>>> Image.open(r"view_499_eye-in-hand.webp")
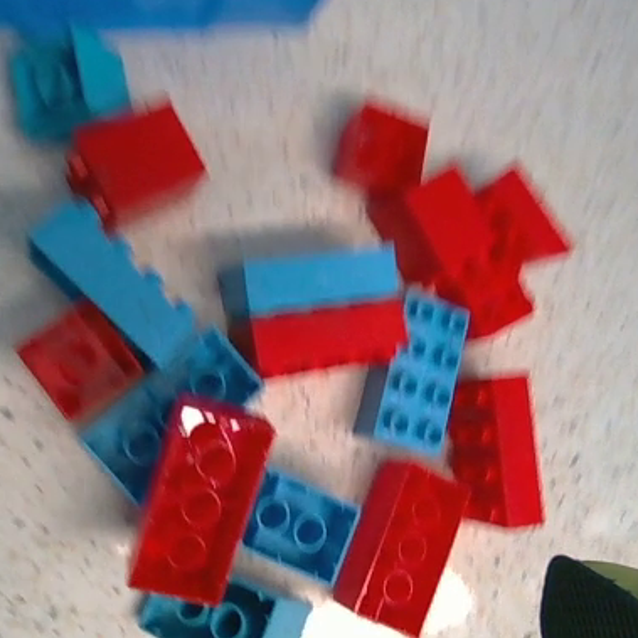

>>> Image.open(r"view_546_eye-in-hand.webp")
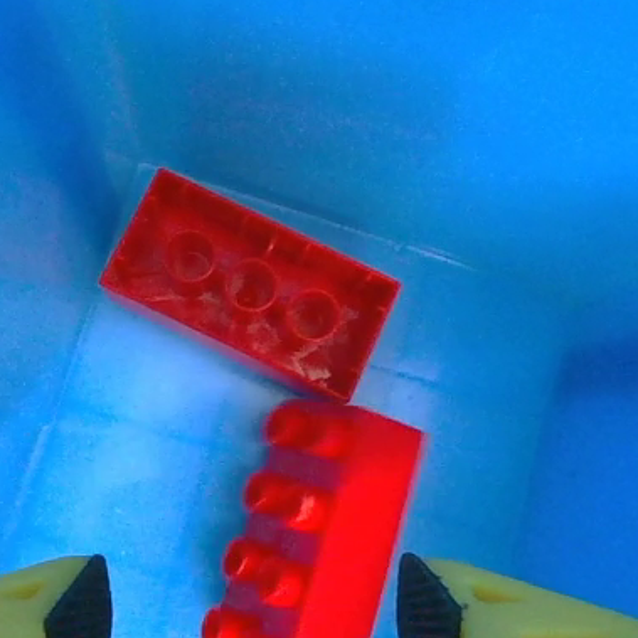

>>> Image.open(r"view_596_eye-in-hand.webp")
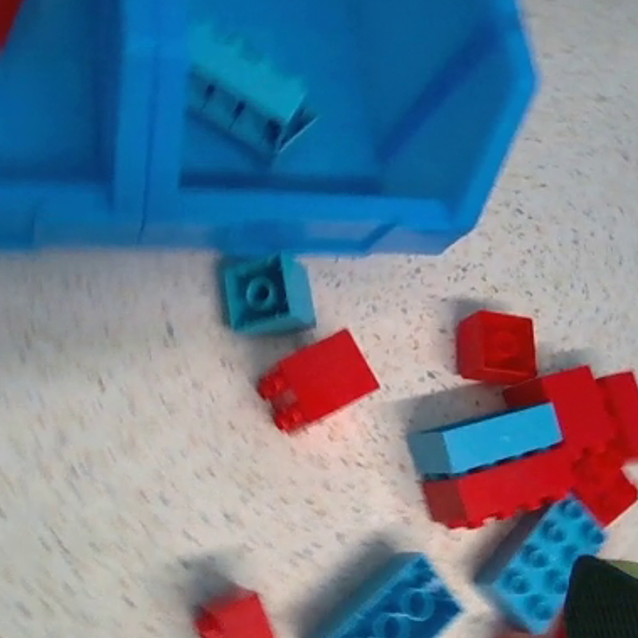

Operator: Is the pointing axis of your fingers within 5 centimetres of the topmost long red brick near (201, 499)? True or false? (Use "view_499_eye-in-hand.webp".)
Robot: false
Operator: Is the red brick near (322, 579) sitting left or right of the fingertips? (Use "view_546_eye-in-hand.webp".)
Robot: right
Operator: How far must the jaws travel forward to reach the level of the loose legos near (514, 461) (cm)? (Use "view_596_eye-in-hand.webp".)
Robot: approx. 18.1 centimetres
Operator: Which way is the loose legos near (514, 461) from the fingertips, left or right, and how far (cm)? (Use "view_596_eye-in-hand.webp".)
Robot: 12.0 centimetres to the right
